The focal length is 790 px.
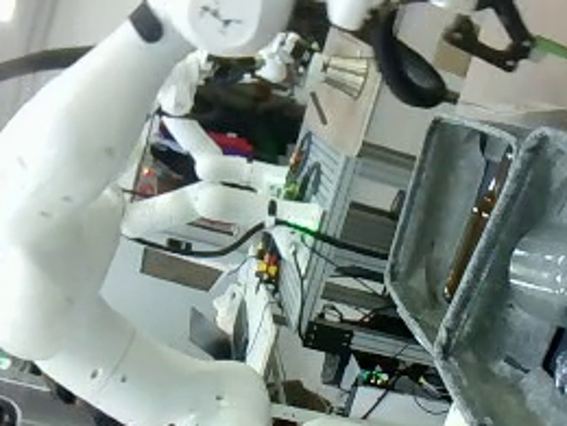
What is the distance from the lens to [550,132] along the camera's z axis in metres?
0.597

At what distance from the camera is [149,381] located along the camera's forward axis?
896 mm

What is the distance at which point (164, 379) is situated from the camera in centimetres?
91.3

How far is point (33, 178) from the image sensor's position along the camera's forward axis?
0.661 m

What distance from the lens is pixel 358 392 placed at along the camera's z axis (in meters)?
2.595

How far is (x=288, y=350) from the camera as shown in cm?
260.3

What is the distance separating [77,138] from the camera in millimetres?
650

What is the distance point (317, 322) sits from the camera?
8.320 ft

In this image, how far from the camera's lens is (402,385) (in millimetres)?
2572
